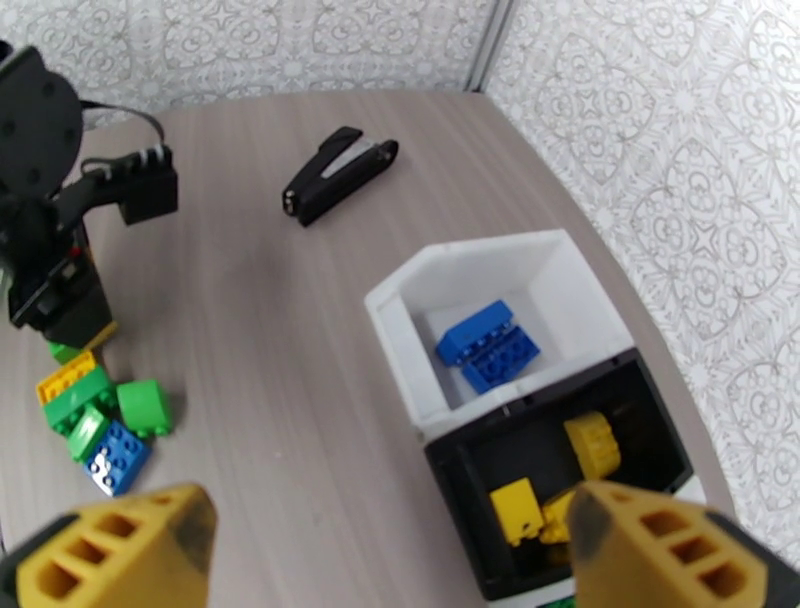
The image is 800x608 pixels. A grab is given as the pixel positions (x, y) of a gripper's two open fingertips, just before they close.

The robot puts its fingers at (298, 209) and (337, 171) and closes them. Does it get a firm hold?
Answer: No

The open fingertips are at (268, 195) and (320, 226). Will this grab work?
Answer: No

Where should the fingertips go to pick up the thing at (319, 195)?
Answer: [[306, 157], [362, 192]]

